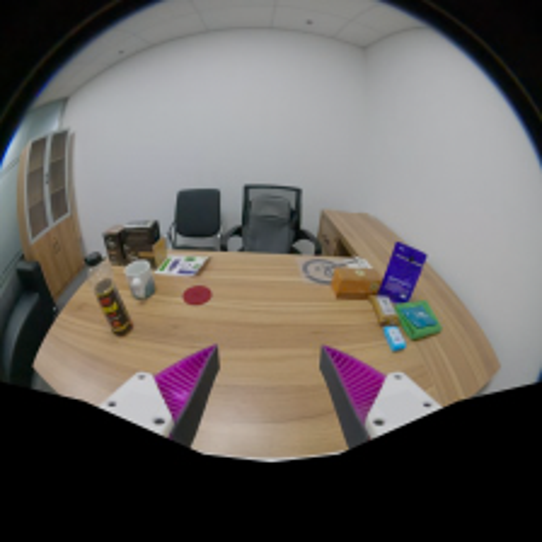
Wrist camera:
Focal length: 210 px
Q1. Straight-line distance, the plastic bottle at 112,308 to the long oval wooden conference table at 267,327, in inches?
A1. 15.8 in

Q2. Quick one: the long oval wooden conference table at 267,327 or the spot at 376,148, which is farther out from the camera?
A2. The spot at 376,148

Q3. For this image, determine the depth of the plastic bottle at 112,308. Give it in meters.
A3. 0.395 m

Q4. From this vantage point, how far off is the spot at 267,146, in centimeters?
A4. 157.2 cm

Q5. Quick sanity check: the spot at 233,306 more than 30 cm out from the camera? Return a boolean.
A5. True

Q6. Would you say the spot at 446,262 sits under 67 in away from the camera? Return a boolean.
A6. True

